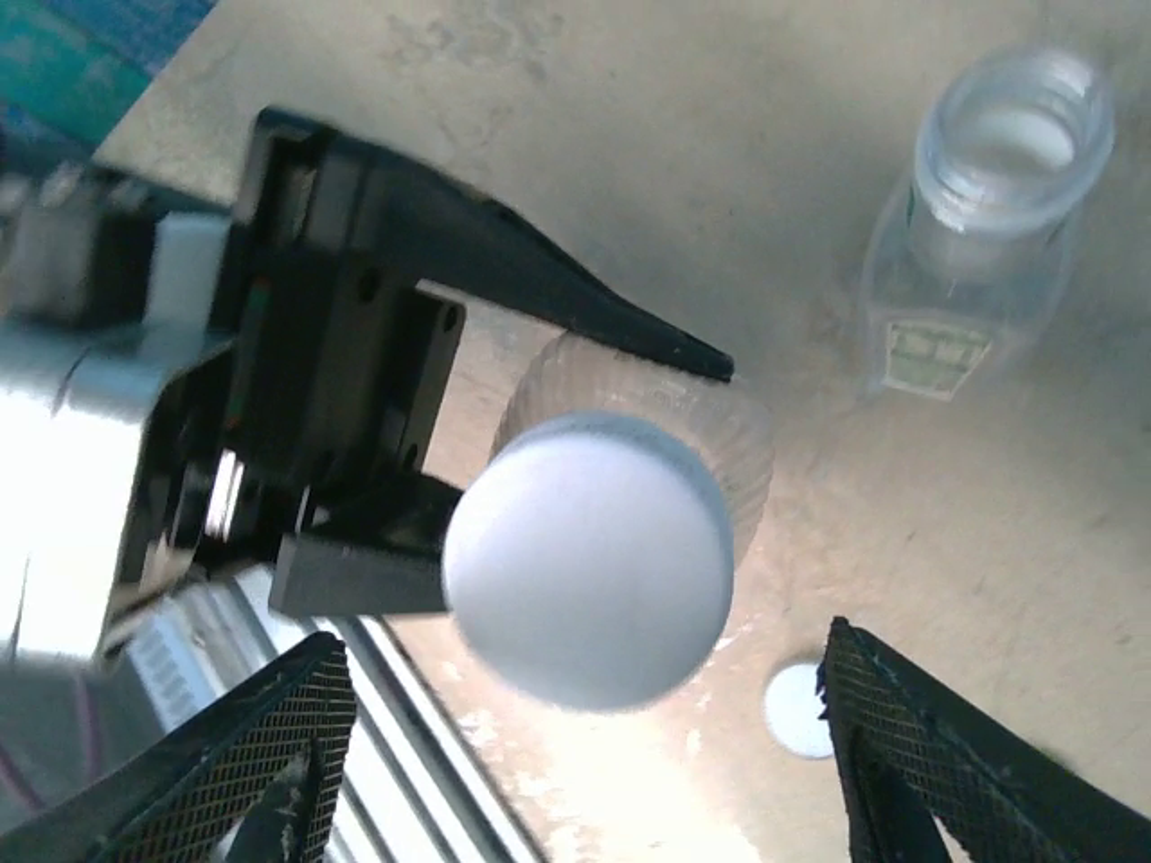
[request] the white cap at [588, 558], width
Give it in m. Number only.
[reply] 0.041
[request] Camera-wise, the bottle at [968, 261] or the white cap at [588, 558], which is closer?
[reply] white cap
